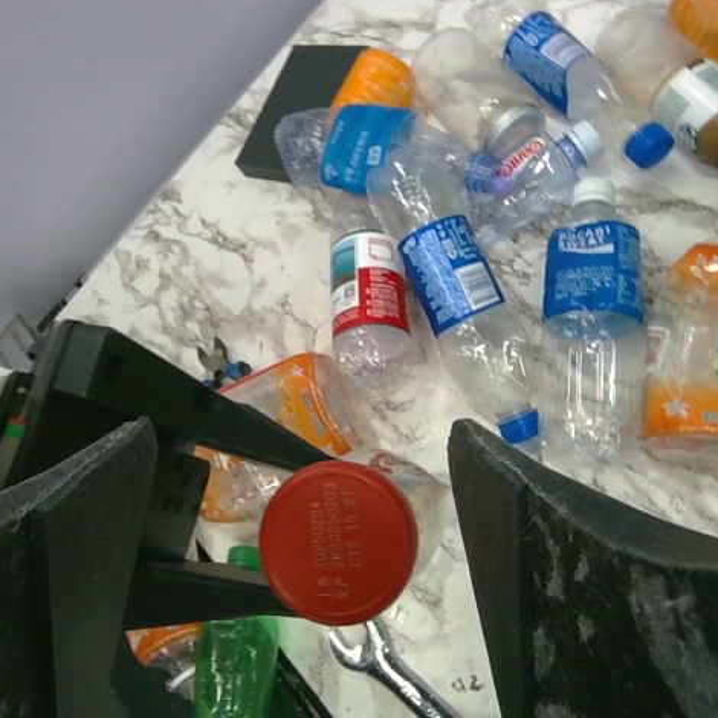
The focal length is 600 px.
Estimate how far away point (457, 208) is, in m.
0.451
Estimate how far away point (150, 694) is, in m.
0.492
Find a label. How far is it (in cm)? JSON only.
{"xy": [448, 271], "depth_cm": 43.0}
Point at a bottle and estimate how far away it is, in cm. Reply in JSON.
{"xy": [712, 113], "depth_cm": 42.2}
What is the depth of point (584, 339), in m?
0.422
